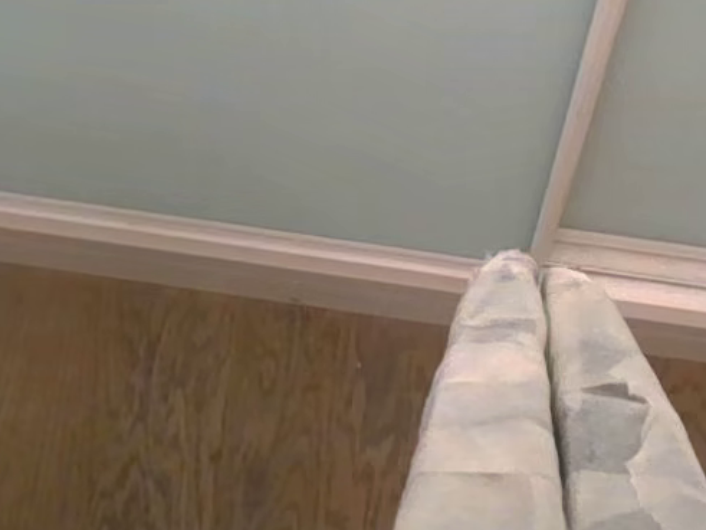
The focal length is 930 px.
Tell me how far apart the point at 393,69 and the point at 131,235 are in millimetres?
319

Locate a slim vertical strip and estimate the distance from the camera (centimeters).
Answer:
(596, 38), 50.9 centimeters

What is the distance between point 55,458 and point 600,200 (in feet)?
1.559

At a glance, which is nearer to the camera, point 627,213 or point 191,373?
point 627,213

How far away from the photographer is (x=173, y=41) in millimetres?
582

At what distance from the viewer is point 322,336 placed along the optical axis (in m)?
0.813

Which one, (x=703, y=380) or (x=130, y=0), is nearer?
(x=130, y=0)

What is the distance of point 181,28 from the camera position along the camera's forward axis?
57.0 cm

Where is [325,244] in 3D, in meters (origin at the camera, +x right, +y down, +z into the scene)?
(-0.019, -0.016, 0.767)

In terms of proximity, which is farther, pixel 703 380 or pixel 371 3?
pixel 703 380

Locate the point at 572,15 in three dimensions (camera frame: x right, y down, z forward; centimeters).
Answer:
(12.0, -13.4, 50.0)

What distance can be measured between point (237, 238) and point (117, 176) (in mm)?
106

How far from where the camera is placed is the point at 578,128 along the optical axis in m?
0.574

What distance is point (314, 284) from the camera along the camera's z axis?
0.801m

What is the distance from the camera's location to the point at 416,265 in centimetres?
75.2

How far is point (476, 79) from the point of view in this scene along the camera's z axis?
1.831 feet

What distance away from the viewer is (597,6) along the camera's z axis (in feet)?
1.607

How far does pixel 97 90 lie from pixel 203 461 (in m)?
0.302
